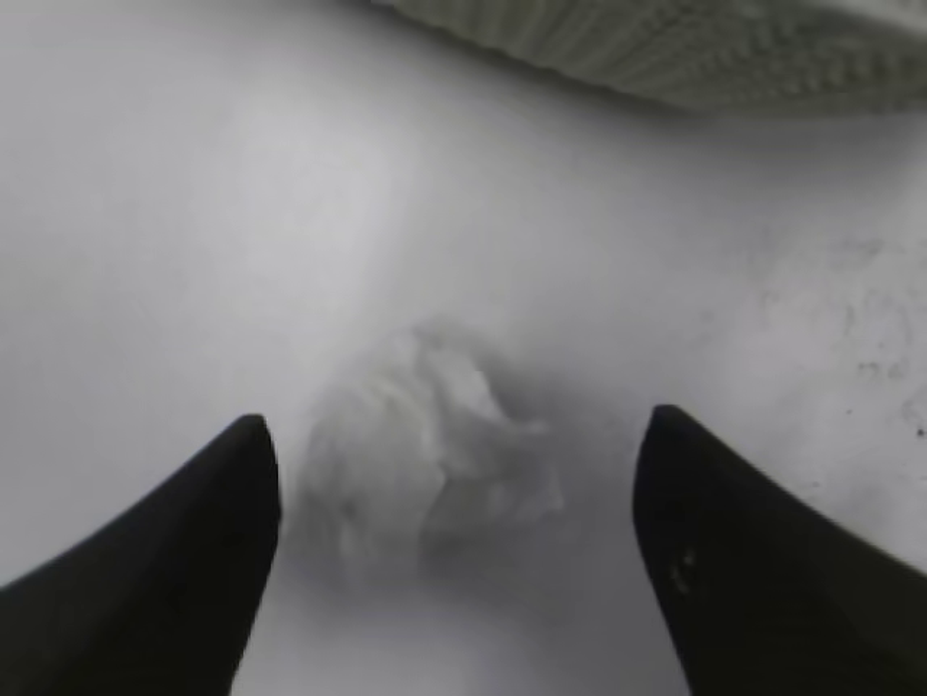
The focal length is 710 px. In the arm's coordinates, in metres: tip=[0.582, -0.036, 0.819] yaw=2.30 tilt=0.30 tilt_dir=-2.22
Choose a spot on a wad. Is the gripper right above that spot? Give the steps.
Wad: at (430, 442)
Where the gripper would land: (468, 400)
Gap right in the picture ≈ -0.009 m
Gap up in the picture ≈ -0.010 m
Picture right, in the arm's axes = (cos(yaw), sin(yaw)) = (cos(2.30), sin(2.30)) = (-0.666, 0.746)
Picture up, in the arm's axes = (-sin(yaw), cos(yaw)) = (-0.746, -0.666)
Move = gap right × picture right + gap up × picture up = -0.009 × (-0.666, 0.746) + (-0.010) × (-0.746, -0.666) = (0.013, 0.000) m
Goal = tip + move = (0.582, -0.036) + (0.013, 0.000) = (0.595, -0.036) m
Distance to move = √(0.013² + 0.000²) = 0.013 m
Lined up (within 0.02 m)? 0.013 < 0.02, so yes
